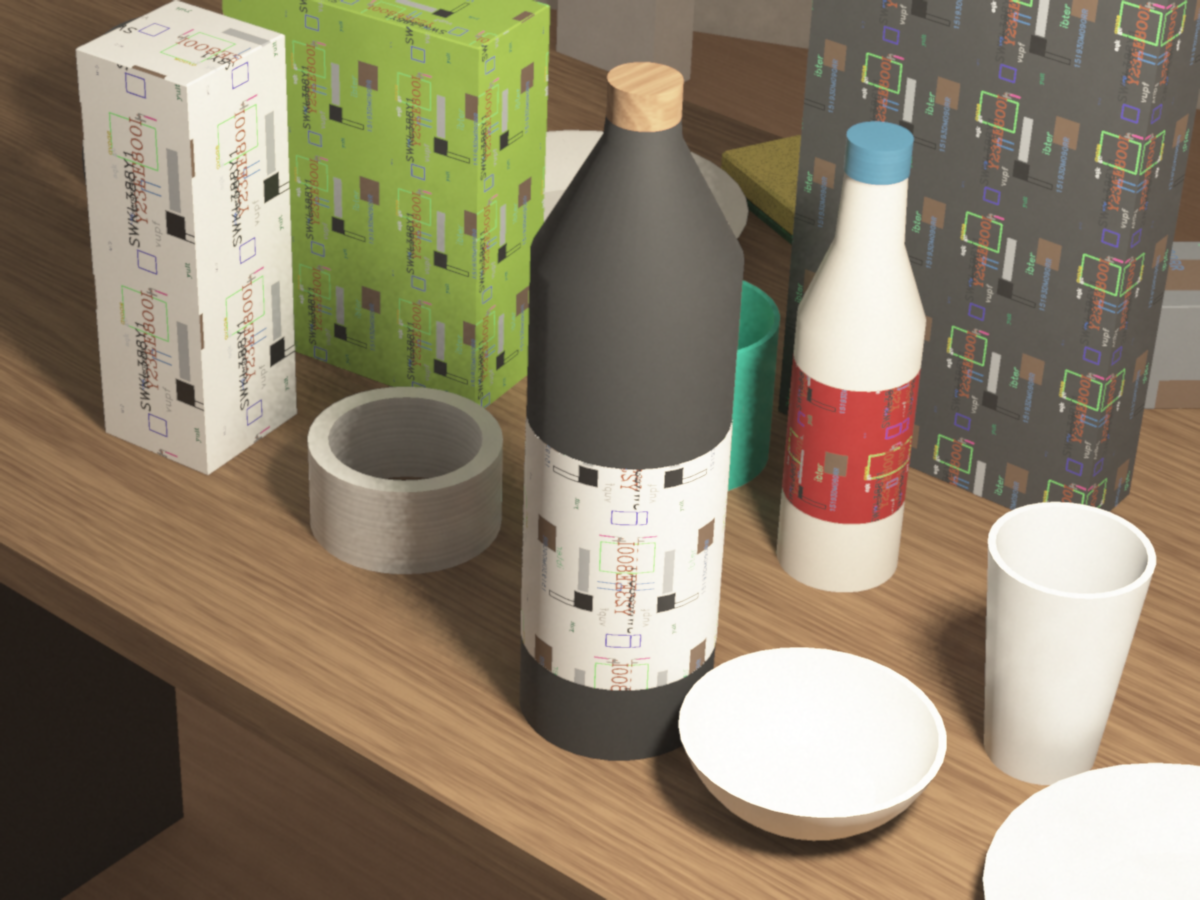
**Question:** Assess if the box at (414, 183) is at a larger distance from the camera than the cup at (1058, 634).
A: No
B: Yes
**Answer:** B

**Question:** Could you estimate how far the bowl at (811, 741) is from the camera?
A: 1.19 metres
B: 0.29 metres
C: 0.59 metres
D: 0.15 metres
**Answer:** A

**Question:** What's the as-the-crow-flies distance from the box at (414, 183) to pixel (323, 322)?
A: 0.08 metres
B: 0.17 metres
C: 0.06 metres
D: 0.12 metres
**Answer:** D

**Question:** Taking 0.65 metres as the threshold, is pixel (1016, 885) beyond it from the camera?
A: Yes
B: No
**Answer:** A

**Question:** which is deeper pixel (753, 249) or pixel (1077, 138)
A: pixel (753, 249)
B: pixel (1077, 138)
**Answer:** A

